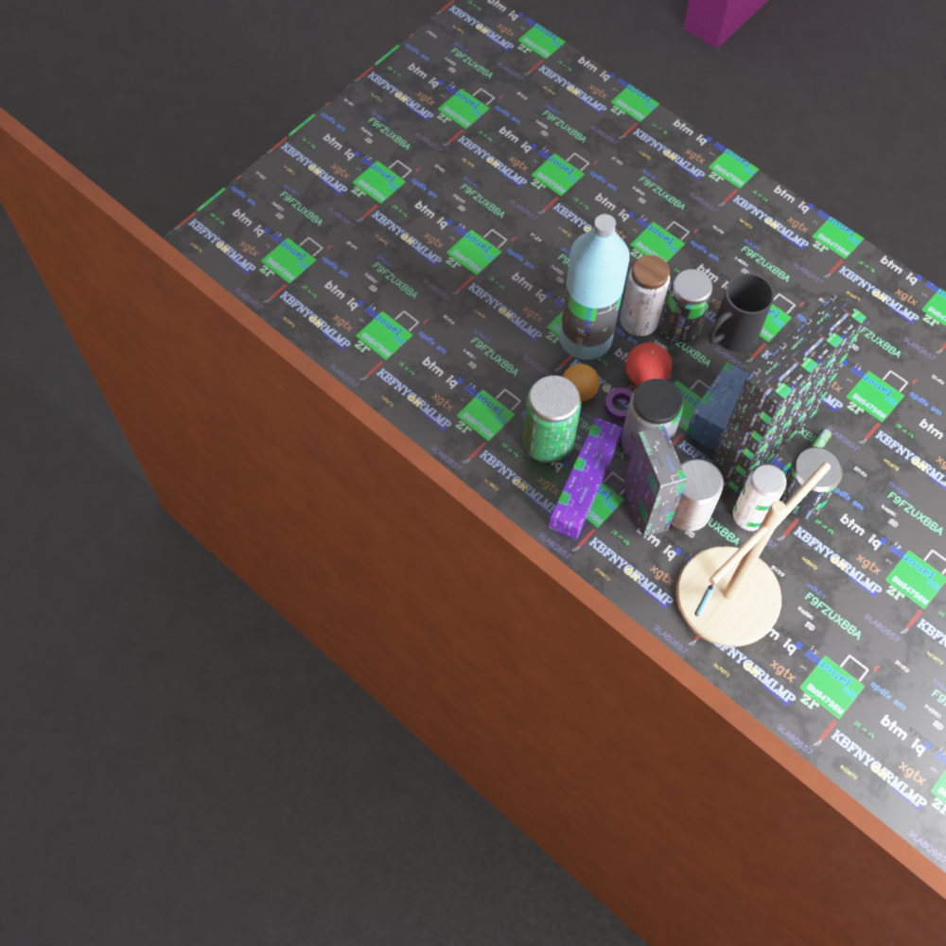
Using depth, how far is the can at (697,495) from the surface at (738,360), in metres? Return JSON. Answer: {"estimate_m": 0.33}
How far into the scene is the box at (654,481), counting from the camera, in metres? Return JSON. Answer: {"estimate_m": 1.79}
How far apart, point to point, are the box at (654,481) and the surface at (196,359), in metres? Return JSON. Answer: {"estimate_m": 0.66}
